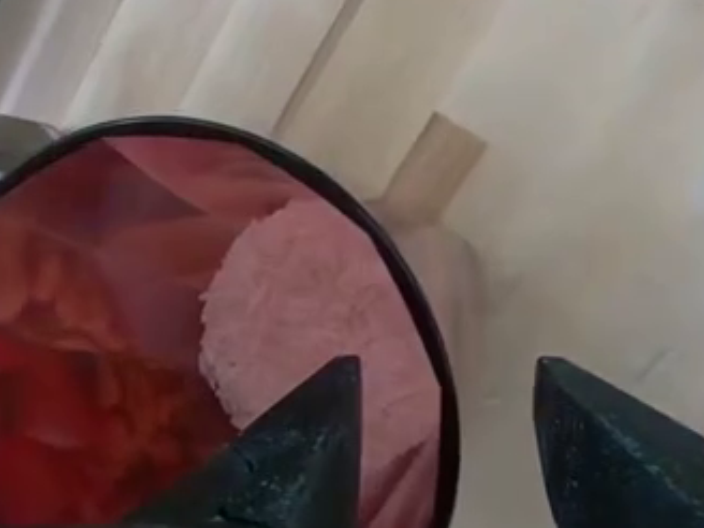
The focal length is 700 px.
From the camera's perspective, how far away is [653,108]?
0.738 ft

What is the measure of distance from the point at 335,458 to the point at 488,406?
182mm

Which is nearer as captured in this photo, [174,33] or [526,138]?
[526,138]

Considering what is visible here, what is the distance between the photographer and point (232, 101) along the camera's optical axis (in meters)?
0.27

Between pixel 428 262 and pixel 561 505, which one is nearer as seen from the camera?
pixel 561 505

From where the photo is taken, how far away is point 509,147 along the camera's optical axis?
24.1 centimetres

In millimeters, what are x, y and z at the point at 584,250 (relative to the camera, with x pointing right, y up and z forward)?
(80, 5, 236)

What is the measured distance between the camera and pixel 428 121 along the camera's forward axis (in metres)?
0.25

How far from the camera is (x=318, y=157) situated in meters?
0.26

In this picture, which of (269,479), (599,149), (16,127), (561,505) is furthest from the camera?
(16,127)

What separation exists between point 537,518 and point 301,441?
202 mm

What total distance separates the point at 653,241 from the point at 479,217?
0.194 feet

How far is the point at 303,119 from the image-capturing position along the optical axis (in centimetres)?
26.3

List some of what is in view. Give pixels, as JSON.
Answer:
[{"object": "pink cup", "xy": [125, 365]}]

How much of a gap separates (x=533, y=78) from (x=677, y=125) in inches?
1.96

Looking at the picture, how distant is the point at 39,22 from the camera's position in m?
0.29

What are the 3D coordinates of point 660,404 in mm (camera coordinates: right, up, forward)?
(106, -48, 233)

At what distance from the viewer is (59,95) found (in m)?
0.30
